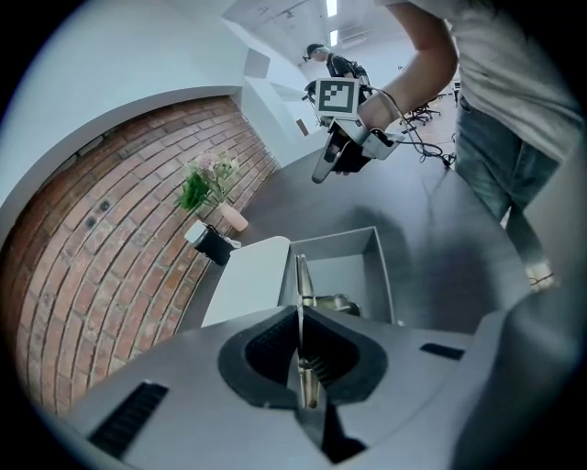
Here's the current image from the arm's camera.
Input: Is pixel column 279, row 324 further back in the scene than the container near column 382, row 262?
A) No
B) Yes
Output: A
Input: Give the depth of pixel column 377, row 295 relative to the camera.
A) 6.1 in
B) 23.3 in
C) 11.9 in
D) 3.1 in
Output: A
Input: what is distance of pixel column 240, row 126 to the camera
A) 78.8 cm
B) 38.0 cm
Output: A
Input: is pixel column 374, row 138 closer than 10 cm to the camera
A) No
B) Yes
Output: A
